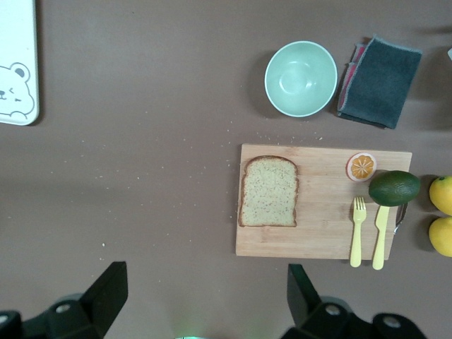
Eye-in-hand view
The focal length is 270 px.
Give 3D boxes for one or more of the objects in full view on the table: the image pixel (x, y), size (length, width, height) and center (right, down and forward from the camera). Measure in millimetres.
- mint green bowl: [301, 78], [116, 114, 51], [125, -154, 473] mm
- dark teal cloth: [376, 93], [142, 110, 25], [274, -153, 485] mm

